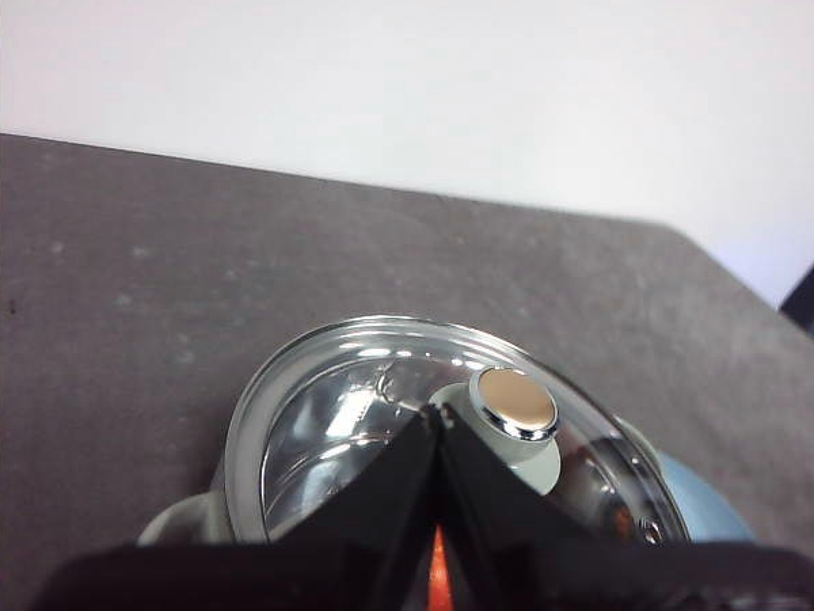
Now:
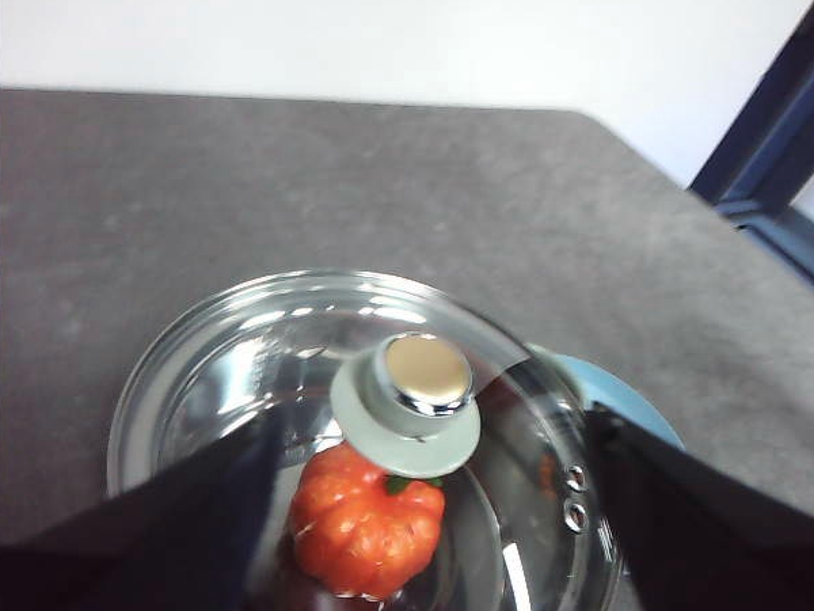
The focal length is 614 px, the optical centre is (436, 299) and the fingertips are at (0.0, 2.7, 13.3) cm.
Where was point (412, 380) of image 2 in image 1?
[502, 405]
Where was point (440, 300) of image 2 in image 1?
[525, 360]
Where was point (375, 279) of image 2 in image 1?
[468, 332]
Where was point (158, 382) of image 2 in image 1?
[275, 391]
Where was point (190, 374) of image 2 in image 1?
[302, 387]
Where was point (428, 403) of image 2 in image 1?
[514, 426]
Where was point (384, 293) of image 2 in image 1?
[475, 348]
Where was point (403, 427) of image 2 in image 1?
[493, 447]
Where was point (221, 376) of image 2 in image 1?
[327, 402]
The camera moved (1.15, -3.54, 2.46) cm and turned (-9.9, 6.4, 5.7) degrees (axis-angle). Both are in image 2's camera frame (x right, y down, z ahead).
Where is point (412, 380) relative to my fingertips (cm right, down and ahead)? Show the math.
In image 1: (502, 405)
Lens distortion: small
Without the rotation = (502, 405) rotated by (9.9, -6.4, -5.7) degrees = (437, 294)
Disparity in y = 294 − 380 = -86 px
Pixels from centre = 294 − 299 = -5 px
Depth = (focal length × move down − pixels from centre × move ahead) / disparity = (614 × (-3.54) − (-5) × 2.46) / (-86) = (-2173.56 − (-12.3)) / (-86) = -2161.26 / (-86) = 25.1 cm
Right of the camera = (x − centre x) × depth / focal length = (412 − 436) × 25.1 / 614 = -1.0 cm
Down from the camera = (y − centre y) × depth / focal length = (380 − 299) × 25.1 / 614 = 3.3 cm
From the fingertips = (right, down, depth) − fingertips = (-1.0, 3.3, 25.1) − (0.0, 2.7, 13.3) = (-1.0, 0.6, 11.8) cm
Between the fingers? no
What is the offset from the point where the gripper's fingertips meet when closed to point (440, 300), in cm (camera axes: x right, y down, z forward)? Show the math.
In image 1: (525, 360)
Lens distortion: small
Without the rotation = (525, 360) rotated by (9.9, -6.4, -5.7) degrees = (456, 248)
Disparity in y = 248 − 300 = -52 px
Pixels from centre = 248 − 299 = -51 px
Depth = (focal length × move down − pixels from centre × move ahead) / disparity = (614 × (-3.54) − (-51) × 2.46) / (-52) = (-2173.56 − (-125.46)) / (-52) = -2048.1 / (-52) = 39.4 cm
Right of the camera = (x − centre x) × depth / focal length = (440 − 436) × 39.4 / 614 = 0.3 cm
Down from the camera = (y − centre y) × depth / focal length = (300 − 299) × 39.4 / 614 = 0.1 cm
From the fingertips = (right, down, depth) − fingertips = (0.3, 0.1, 39.4) − (0.0, 2.7, 13.3) = (0.3, -2.6, 26.1) cm
Between the fingers? no
